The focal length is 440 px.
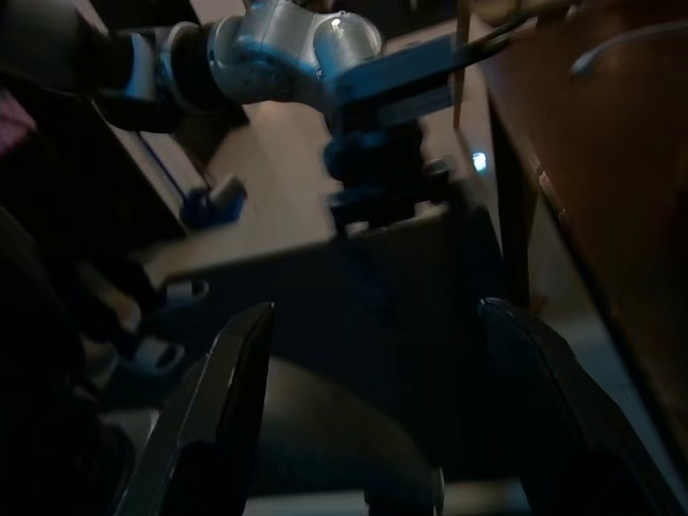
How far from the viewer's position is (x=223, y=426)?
0.07m

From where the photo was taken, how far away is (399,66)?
0.677 ft

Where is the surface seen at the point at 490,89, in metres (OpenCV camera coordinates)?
(0.175, -0.195, 0.518)

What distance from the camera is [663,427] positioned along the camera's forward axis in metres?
0.21

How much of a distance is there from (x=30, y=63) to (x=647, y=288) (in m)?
0.42

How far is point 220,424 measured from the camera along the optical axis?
0.07 m

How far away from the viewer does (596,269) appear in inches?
10.98

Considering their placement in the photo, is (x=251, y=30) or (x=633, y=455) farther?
(x=251, y=30)

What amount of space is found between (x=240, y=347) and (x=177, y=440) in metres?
0.02

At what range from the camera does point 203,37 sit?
1.051 ft

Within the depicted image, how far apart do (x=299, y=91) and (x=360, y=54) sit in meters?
0.07

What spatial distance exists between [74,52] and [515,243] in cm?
72.5

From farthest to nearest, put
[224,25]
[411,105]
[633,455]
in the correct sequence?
[224,25]
[411,105]
[633,455]

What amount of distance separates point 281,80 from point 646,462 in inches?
12.00

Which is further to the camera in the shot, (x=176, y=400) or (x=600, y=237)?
(x=600, y=237)

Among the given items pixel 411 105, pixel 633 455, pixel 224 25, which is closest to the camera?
pixel 633 455

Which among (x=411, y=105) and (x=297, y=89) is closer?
(x=411, y=105)

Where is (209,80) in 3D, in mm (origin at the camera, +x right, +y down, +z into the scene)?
(-102, -131, 328)

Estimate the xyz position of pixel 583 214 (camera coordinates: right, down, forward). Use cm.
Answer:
(17.7, -2.9, 32.1)

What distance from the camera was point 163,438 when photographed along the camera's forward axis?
6.7 centimetres

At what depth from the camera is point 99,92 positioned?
32.7 cm

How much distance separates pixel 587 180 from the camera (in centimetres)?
35.0

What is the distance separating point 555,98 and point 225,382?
0.50m
